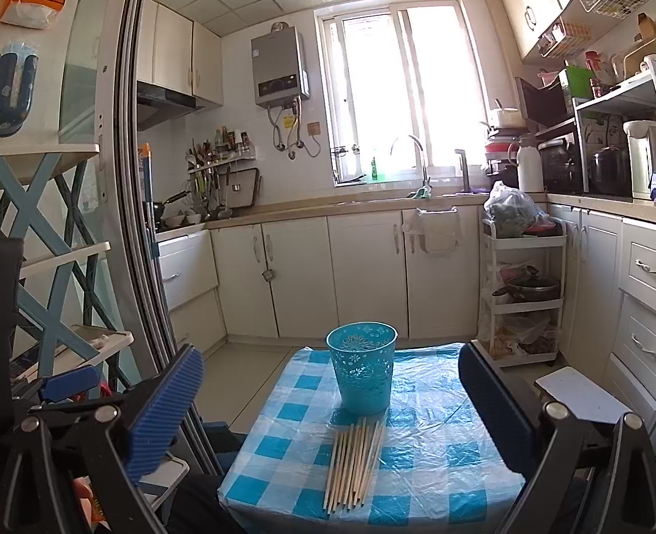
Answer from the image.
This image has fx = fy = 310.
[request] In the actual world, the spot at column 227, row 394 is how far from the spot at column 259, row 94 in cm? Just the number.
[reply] 183
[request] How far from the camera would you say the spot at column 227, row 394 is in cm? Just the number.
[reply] 138
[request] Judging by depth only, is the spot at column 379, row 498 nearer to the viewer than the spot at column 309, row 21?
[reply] Yep.
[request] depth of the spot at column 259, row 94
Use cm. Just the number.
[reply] 183
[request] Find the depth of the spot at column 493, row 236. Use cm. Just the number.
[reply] 112
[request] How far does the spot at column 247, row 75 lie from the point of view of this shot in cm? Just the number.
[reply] 197
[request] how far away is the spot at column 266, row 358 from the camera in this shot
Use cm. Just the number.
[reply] 171
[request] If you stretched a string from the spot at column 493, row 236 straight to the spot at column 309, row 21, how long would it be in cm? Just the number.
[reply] 197
